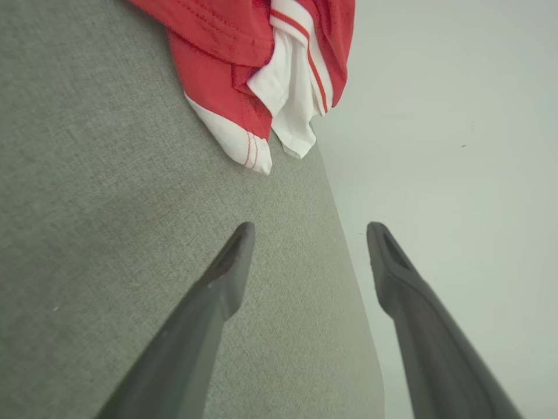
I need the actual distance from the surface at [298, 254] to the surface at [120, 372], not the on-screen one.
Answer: Approximately 16.3 centimeters
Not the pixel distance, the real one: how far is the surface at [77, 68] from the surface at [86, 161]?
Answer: Approximately 3.8 centimeters
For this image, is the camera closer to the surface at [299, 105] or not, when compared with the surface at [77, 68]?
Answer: No
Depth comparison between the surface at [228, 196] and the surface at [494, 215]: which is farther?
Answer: The surface at [494, 215]
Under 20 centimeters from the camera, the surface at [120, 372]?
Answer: Yes
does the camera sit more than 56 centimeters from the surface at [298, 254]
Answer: No
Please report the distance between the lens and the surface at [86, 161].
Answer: Approximately 11.8 centimeters
